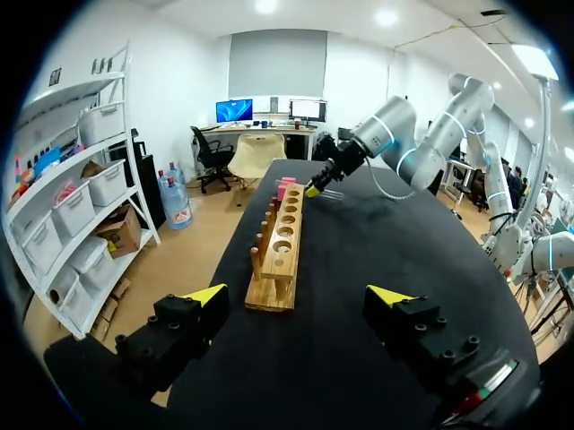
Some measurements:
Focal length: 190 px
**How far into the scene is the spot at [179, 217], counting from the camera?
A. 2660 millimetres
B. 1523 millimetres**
B. 1523 millimetres

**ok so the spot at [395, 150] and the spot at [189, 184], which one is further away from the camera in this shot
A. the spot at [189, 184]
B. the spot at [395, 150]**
A. the spot at [189, 184]

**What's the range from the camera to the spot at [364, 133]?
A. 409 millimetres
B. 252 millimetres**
A. 409 millimetres

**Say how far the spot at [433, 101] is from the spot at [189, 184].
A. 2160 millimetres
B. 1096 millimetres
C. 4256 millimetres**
C. 4256 millimetres

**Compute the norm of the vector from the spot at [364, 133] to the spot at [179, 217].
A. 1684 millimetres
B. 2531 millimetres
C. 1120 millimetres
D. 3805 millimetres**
A. 1684 millimetres

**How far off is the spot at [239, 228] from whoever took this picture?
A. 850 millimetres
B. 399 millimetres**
B. 399 millimetres

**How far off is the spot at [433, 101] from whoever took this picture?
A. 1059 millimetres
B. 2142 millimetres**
B. 2142 millimetres

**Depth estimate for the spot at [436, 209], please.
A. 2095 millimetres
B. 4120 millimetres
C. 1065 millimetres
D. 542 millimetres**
D. 542 millimetres

